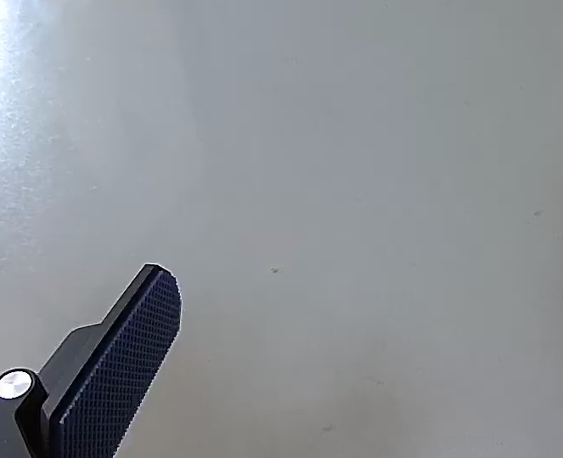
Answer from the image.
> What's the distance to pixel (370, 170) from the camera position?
310 mm
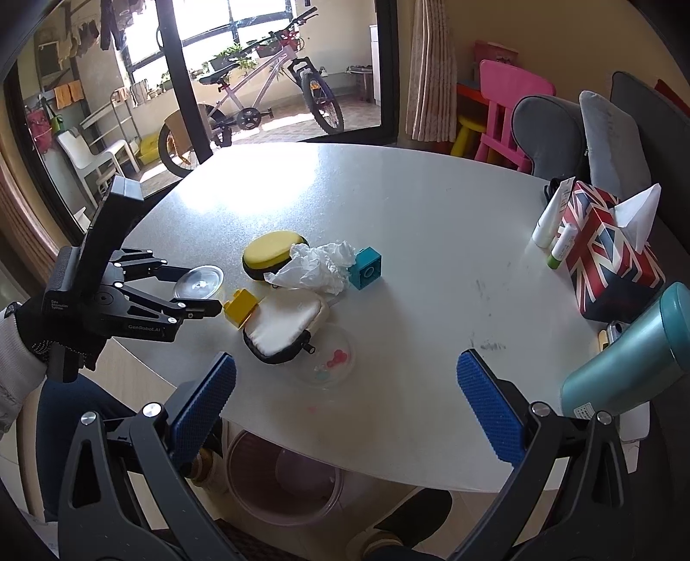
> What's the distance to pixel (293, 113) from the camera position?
2129 mm
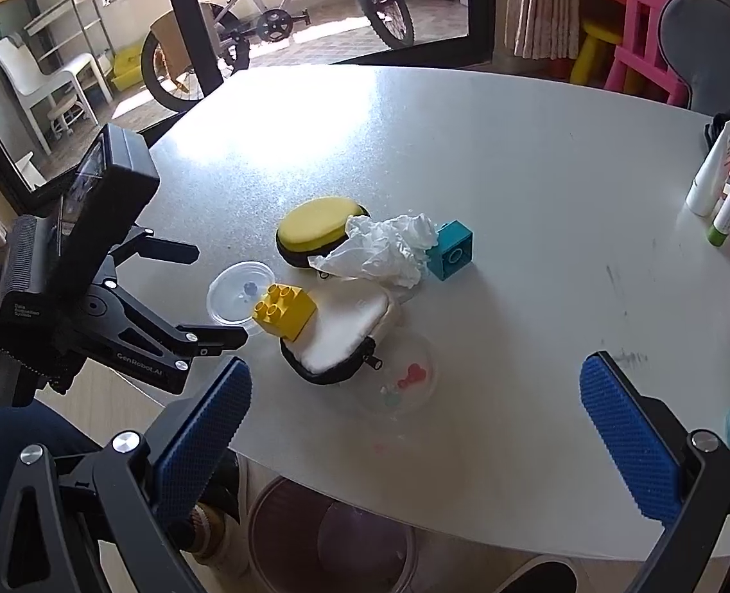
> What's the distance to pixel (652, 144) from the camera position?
338 mm
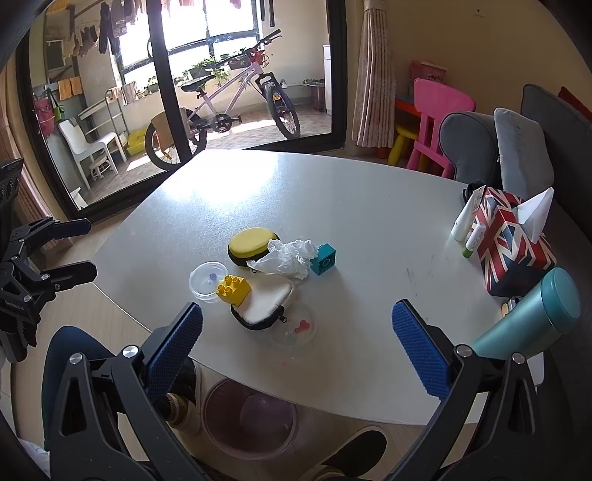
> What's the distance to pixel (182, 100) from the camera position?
1285 mm
